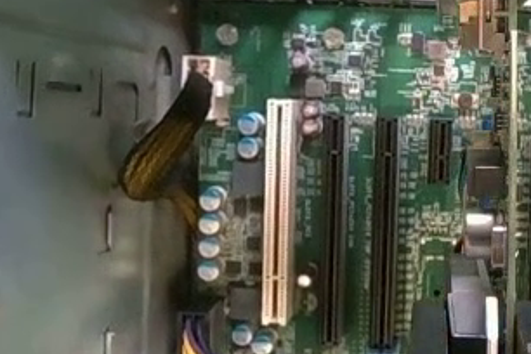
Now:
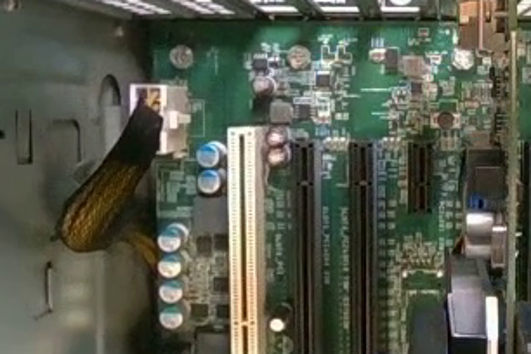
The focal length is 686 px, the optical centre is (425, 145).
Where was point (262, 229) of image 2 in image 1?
[294, 194]
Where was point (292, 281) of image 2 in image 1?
[319, 243]
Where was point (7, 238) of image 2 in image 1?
[79, 180]
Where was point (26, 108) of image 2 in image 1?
[99, 68]
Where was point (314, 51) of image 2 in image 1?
[348, 33]
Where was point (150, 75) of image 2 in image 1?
[196, 50]
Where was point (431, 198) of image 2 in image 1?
[449, 171]
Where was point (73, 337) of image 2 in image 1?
[125, 278]
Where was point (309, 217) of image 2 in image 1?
[337, 184]
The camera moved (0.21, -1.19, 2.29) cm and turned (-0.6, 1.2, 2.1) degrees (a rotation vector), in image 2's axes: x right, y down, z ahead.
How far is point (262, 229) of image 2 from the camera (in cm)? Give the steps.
Same point in image 1: (294, 194)
Lens distortion: small
Corrected for the turn = (294, 194) rotated by (0.6, -1.2, -2.1) degrees = (281, 192)
Parallax in y = 192 − 229 = -37 px
Pixels from centre = 192 − 145 = 47 px
Depth = (focal length × move down − pixels from centre × move ahead) ÷ parallax = (686 × (-1.19) − 47 × 2.29) ÷ (-37) = (-816.34 − 107.63) ÷ (-37) = -923.97 ÷ (-37) = 25.0 cm
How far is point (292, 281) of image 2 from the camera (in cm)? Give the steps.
Same point in image 1: (319, 243)
Lens distortion: small
Corrected for the turn = (319, 243) rotated by (0.6, -1.2, -2.1) degrees = (308, 240)
Parallax in y = 240 − 281 = -41 px
Pixels from centre = 240 − 145 = 95 px
Depth = (focal length × move down − pixels from centre × move ahead) ÷ parallax = (686 × (-1.19) − 95 × 2.29) ÷ (-41) = (-816.34 − 217.55) ÷ (-41) = -1033.89 ÷ (-41) = 25.2 cm
